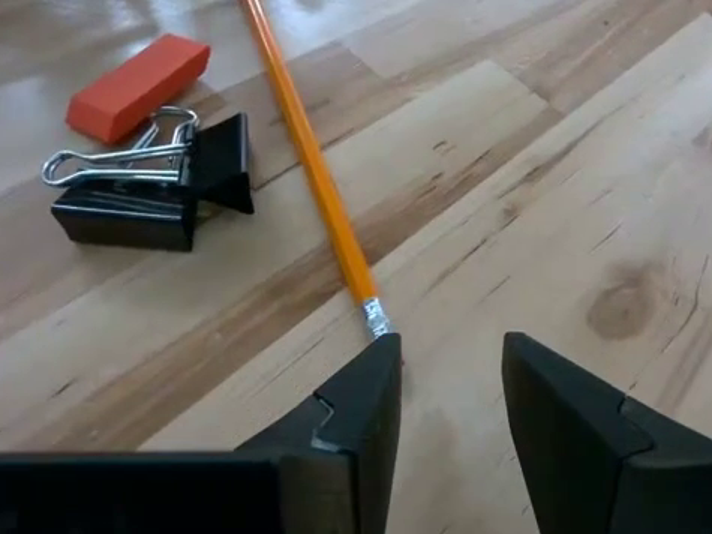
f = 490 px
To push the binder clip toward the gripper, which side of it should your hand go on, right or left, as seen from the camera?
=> Left.
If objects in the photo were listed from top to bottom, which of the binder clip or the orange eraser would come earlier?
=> The orange eraser.
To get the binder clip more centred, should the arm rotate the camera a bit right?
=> No.
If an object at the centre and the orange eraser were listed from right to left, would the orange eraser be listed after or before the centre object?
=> After.
